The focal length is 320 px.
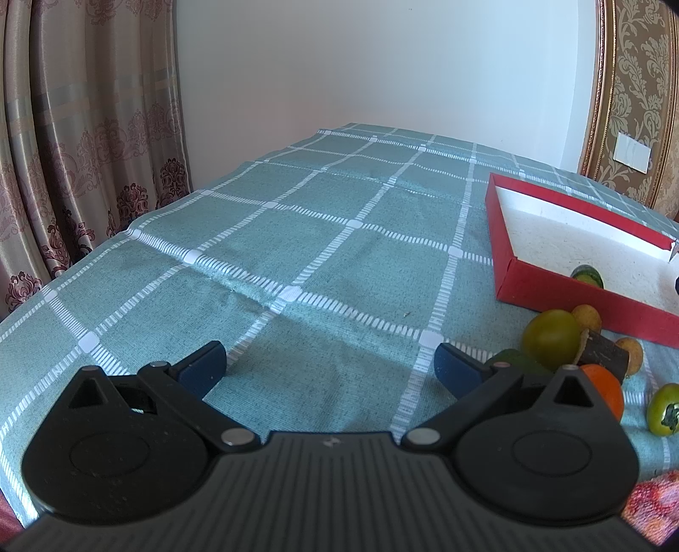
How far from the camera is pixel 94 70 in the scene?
1.689 feet

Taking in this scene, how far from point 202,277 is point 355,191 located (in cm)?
19.4

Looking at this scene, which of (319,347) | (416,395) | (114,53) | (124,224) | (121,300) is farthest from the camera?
(124,224)

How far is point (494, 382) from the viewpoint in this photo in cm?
8.2

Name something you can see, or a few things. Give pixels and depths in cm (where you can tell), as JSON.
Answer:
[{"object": "yellow-green fruit", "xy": [551, 338], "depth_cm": 13.5}, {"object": "checked tablecloth", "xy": [339, 254], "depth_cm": 23.8}, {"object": "dark calyx", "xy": [670, 419]}]

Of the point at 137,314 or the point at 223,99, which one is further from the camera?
the point at 223,99

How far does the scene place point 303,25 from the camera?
2.219ft

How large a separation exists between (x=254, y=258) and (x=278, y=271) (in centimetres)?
2.5

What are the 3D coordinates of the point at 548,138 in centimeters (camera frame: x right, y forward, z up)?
(64.9, 72.1, 39.1)

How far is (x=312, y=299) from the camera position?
195 millimetres

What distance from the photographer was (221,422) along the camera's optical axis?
0.07 m

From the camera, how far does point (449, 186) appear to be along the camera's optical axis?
370 mm

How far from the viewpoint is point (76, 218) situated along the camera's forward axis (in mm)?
505

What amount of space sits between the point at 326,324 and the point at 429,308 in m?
0.07

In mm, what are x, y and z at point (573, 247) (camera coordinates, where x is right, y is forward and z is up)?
(248, 254, 23)

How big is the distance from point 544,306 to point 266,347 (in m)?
0.18

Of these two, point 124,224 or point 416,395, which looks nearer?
point 416,395

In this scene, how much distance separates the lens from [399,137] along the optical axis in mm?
587
